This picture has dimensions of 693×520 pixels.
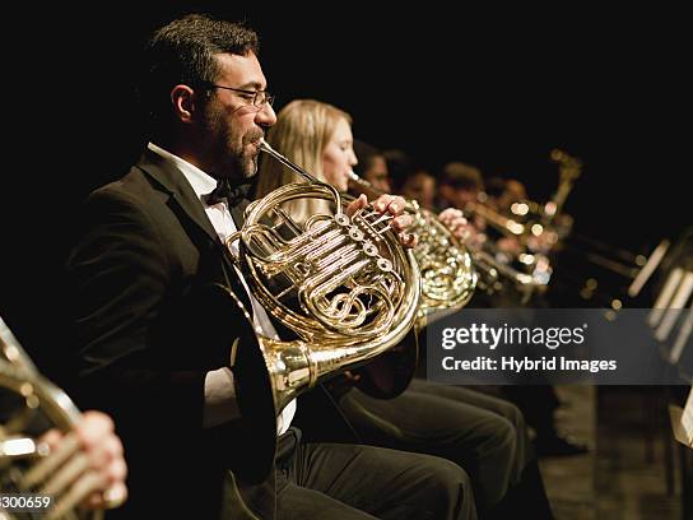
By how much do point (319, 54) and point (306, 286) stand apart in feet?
10.8

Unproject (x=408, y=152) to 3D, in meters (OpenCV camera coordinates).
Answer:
(0.45, -0.79, 6.46)

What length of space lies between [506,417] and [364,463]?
894mm

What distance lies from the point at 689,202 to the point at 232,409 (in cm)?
679

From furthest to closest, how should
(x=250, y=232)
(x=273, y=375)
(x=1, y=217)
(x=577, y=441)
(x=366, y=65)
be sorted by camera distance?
(x=366, y=65) → (x=577, y=441) → (x=1, y=217) → (x=250, y=232) → (x=273, y=375)

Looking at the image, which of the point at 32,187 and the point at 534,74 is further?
the point at 534,74

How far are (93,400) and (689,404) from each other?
148 centimetres

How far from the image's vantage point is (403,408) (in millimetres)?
2510

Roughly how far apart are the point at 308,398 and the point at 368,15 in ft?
11.1

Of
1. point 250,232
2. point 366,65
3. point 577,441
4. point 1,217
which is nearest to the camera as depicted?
point 250,232

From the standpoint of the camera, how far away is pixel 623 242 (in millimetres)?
7777

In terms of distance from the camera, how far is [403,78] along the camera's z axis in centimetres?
591

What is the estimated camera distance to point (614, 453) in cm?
409

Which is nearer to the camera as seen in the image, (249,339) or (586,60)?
(249,339)

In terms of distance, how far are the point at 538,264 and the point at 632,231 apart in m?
2.85

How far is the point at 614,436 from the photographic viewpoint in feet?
14.4

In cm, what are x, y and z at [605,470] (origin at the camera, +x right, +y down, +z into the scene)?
(112, 91, 379)

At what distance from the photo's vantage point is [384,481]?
6.39 ft

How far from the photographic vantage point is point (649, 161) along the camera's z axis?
7.47 metres

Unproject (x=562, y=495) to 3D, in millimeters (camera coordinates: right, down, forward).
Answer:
(847, 922, 3442)

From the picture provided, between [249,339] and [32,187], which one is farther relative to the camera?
[32,187]

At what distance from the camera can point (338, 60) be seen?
5059 mm

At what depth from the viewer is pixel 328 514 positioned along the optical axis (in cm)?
169
